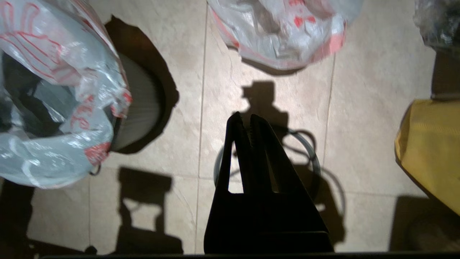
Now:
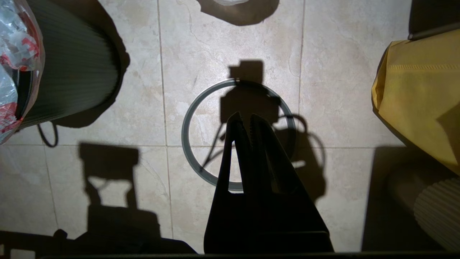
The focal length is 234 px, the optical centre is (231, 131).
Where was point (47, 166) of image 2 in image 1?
[89, 185]
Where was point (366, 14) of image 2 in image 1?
[391, 73]
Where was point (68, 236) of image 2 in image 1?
[97, 253]
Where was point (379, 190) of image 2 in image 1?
[400, 239]
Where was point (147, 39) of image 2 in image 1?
[192, 82]
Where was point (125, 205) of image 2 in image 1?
[153, 228]
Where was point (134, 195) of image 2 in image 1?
[163, 220]
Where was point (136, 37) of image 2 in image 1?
[182, 79]
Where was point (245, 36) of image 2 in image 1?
[279, 86]
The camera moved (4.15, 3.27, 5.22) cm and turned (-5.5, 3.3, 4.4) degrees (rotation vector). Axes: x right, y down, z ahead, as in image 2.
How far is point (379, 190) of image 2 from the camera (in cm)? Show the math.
Same point in image 1: (400, 239)
Lens distortion: small
Without the rotation = (400, 239) rotated by (5.5, -3.3, -4.4) degrees = (381, 198)
Disparity in y = 198 − 190 = 8 px, too small to triangulate
Estimated depth ≈ 54.8 cm
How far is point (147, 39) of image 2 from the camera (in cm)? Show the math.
Same point in image 1: (192, 82)
Lens distortion: small
Without the rotation = (192, 82) rotated by (5.5, -3.3, -4.4) degrees = (172, 61)
Disparity in x = 172 − 147 = 25 px
Pixels from centre = 172 − 231 = -59 px
Depth = (focal length × move right − pixels from centre × move ahead) / disparity = (234 × 4.15 − (-59) × 5.22) / 25 = (971.1 − (-307.98)) / 25 = 1279.08 / 25 = 51.2 cm
